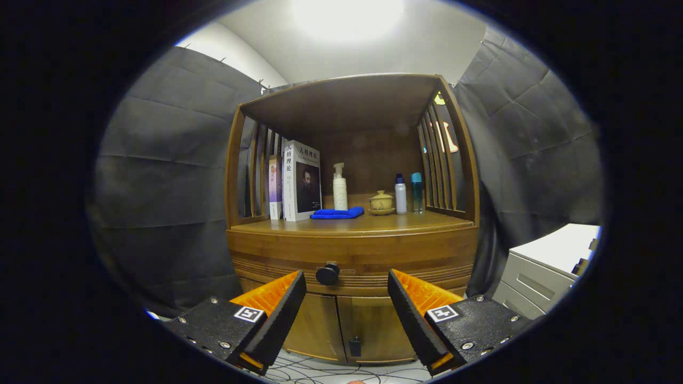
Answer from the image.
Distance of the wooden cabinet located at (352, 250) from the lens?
Approximately 29.7 cm
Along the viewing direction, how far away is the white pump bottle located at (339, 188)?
Approximately 56.7 cm
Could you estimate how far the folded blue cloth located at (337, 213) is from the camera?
Approximately 51.2 cm
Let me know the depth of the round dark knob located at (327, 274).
Approximately 26.2 cm
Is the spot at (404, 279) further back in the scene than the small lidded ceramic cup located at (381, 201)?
No
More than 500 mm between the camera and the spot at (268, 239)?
No
